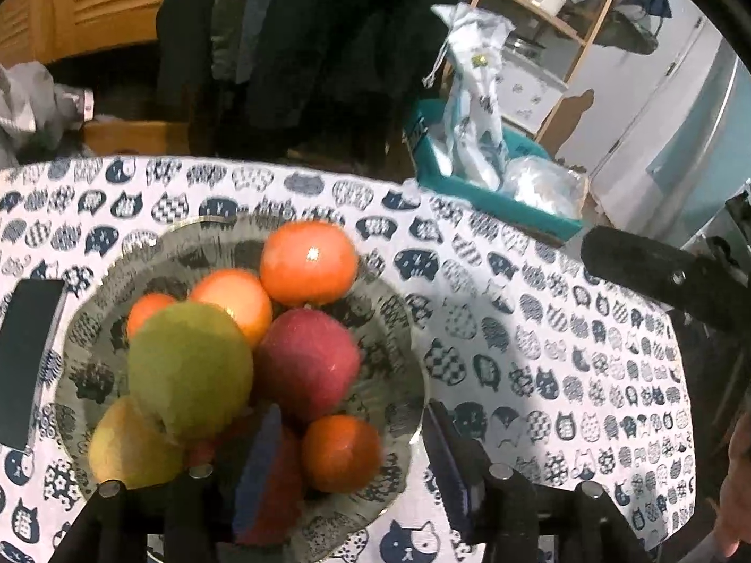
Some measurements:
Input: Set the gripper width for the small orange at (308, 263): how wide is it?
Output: Best guess: 6.2 centimeters.
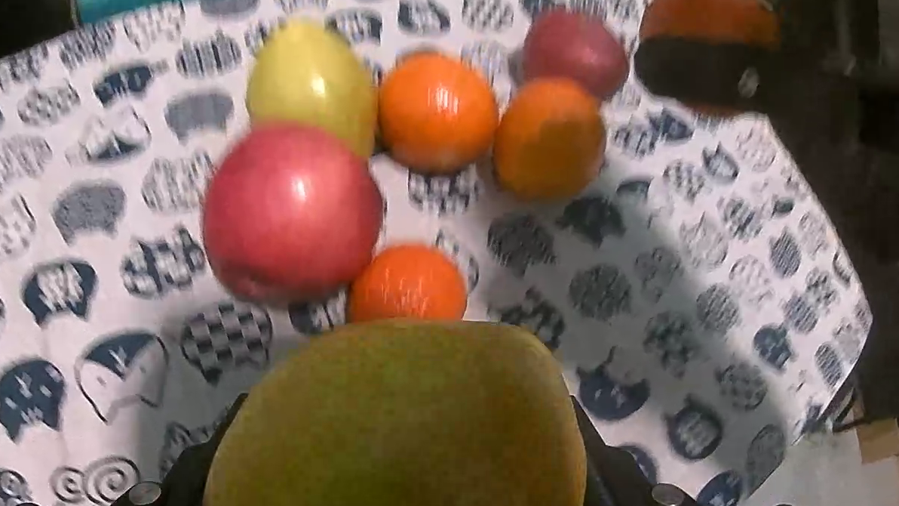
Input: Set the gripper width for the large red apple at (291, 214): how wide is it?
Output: Best guess: 6.7 centimeters.
